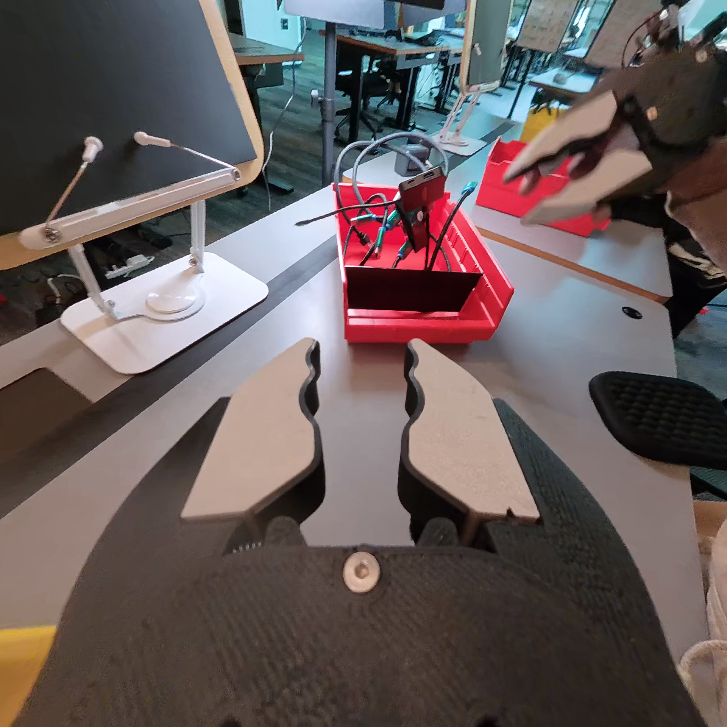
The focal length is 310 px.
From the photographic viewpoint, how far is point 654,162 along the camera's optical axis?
0.785ft

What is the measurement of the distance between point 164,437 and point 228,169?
0.303 metres

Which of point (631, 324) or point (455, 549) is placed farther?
point (631, 324)

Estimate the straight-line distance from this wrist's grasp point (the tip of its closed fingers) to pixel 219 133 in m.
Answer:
0.359

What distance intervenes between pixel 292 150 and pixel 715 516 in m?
3.458

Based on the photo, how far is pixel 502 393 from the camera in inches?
15.90

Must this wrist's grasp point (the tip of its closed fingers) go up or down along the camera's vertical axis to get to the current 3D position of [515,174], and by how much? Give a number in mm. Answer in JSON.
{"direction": "up", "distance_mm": 168}

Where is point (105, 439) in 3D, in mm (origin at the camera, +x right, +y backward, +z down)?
(-260, -307, 76)

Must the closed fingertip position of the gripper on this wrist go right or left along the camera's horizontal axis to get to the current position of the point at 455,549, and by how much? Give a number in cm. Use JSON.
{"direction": "right", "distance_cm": 1.6}

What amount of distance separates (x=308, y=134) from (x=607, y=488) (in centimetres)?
386.7

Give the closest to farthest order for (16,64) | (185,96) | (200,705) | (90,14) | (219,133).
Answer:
1. (200,705)
2. (16,64)
3. (90,14)
4. (185,96)
5. (219,133)

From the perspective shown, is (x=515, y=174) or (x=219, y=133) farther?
(x=219, y=133)

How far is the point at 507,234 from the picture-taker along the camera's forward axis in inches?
26.41

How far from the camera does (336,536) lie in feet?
0.908

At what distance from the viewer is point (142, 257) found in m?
1.491

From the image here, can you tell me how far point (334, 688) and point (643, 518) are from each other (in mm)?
426

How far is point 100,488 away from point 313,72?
672.2cm

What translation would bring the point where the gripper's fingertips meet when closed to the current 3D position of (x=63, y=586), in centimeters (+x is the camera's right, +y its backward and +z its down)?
(-23.0, -9.0, 18.1)

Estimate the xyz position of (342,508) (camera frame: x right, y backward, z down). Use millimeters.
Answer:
(-20, -293, 139)

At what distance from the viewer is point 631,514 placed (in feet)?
1.054

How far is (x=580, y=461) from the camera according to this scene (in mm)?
353

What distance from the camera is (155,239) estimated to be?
1665mm

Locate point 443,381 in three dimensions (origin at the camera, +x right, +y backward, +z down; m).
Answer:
(0.026, -0.100, 0.006)

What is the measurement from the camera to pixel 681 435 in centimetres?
36.9

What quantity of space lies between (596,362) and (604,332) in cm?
8.4

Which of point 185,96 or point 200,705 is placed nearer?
point 200,705

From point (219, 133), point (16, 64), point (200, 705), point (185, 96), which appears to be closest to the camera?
point (200, 705)
